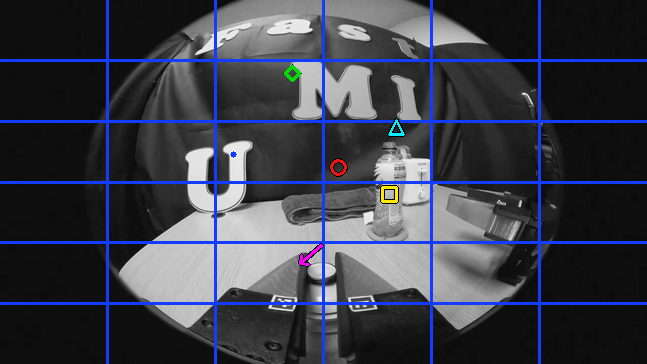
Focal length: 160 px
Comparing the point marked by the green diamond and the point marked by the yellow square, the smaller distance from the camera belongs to the point marked by the yellow square.
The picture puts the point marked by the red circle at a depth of 640mm.
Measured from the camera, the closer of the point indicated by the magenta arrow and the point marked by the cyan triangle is the point indicated by the magenta arrow.
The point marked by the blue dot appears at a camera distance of 542mm.
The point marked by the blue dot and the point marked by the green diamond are 441mm apart.
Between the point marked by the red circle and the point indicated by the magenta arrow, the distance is 539mm.
